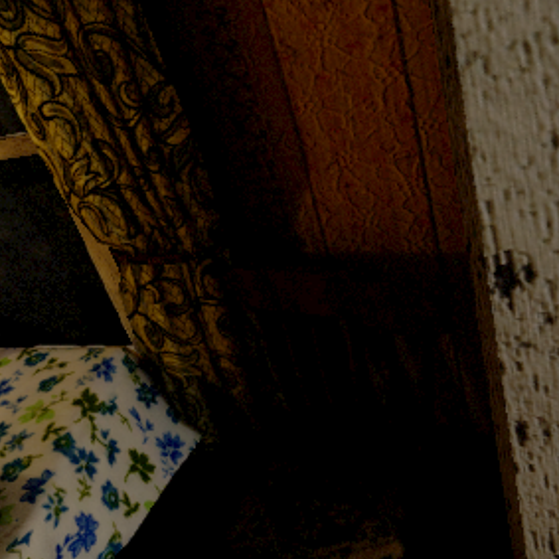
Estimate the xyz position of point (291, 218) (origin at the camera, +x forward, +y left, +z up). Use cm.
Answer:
(156, -3, 16)

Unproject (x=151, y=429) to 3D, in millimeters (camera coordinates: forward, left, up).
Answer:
(1775, 353, -406)

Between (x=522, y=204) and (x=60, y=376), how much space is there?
140 centimetres

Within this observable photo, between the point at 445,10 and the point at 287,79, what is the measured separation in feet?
2.06

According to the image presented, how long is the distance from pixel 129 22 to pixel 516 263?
2.93ft

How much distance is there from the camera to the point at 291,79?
53.3 inches

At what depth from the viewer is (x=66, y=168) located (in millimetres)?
1463

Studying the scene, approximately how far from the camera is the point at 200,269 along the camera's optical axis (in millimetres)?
1556

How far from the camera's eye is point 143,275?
1.62m

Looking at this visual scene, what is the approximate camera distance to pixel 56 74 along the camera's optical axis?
1344 millimetres

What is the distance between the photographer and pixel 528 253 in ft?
2.51

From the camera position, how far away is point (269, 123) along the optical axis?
4.69 feet

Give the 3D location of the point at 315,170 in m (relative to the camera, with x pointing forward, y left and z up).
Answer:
(1.47, -0.08, 0.26)

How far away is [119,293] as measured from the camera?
1.71m

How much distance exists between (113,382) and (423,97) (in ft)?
3.58

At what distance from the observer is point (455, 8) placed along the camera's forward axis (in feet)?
2.07
